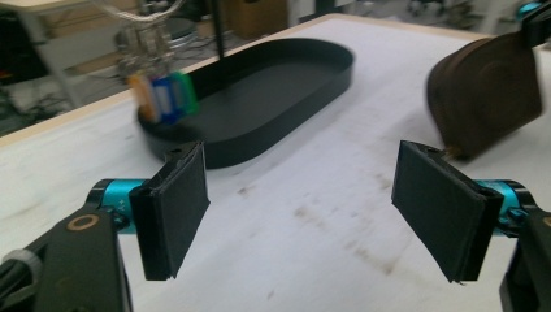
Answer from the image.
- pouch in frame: Yes.
